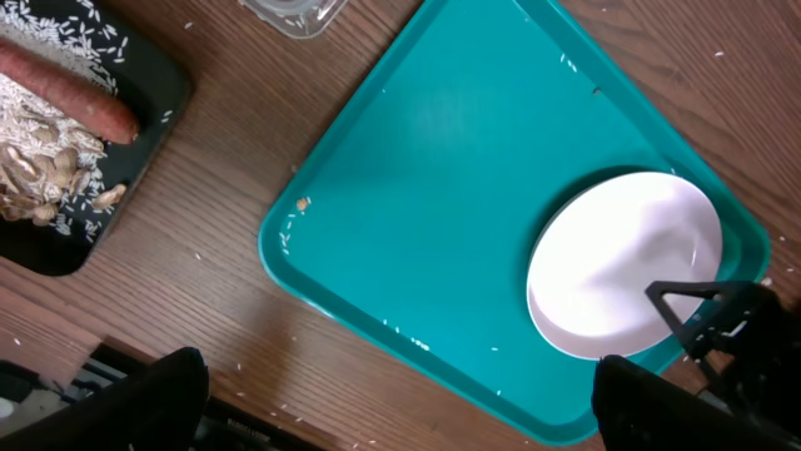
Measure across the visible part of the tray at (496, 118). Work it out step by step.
Physical size ≈ 30.4 cm
Opposite edges: (374, 343), (640, 95)
Size in pixels = √((640 − 374)² + (343 − 95)²) = 364 px
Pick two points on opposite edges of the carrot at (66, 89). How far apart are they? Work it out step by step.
Physical size ≈ 2.4 cm
Opposite edges: (56, 106), (76, 75)
Size in pixels = √((76 − 56)² + (106 − 75)²) = 37 px
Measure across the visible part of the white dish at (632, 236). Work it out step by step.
Physical size ≈ 19.0 cm
Opposite edges: (555, 346), (687, 181)
Size in pixels = √((687 − 555)² + (346 − 181)²) = 211 px
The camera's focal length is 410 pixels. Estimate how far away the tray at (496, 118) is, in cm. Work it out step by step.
Distance from the camera = focal length × physical size / size in pixels = 410 × 30.4 / 364 = 34.2 cm
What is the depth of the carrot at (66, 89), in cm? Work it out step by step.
Distance from the camera = focal length × physical size / size in pixels = 410 × 2.4 / 37 = 26.6 cm
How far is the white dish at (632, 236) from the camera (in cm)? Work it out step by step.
Distance from the camera = focal length × physical size / size in pixels = 410 × 19.0 / 211 = 36.9 cm
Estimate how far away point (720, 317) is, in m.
0.282
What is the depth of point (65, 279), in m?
0.328
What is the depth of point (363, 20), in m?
0.292
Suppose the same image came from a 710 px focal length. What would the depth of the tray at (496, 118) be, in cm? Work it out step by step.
Distance from the camera = focal length × physical size / size in pixels = 710 × 30.4 / 364 = 59.3 cm
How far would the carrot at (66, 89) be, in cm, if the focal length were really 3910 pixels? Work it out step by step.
Distance from the camera = focal length × physical size / size in pixels = 3910 × 2.4 / 37 = 253.6 cm
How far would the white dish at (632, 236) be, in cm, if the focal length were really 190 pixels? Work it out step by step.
Distance from the camera = focal length × physical size / size in pixels = 190 × 19.0 / 211 = 17.1 cm
